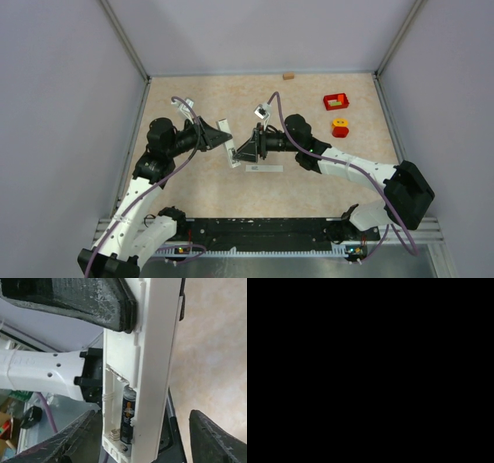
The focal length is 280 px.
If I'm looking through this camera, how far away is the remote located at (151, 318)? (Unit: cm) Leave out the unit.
10.8
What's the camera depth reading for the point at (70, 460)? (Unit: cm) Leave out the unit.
8.6
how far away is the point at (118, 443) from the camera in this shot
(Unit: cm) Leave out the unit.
15.6
